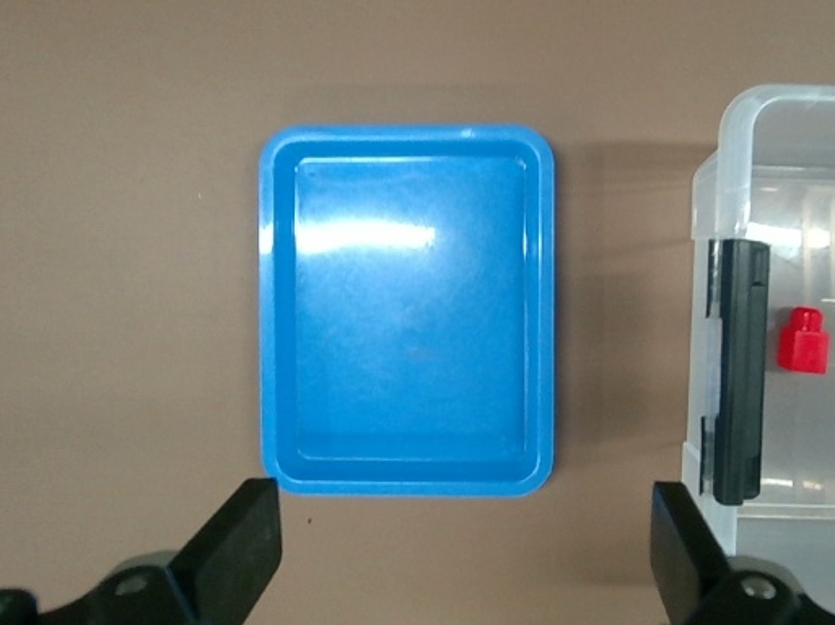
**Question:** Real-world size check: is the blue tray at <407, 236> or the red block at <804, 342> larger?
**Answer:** blue tray

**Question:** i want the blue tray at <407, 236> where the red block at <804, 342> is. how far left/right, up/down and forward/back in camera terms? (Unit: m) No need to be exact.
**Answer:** 0.35 right / 0.10 down / 0.04 back

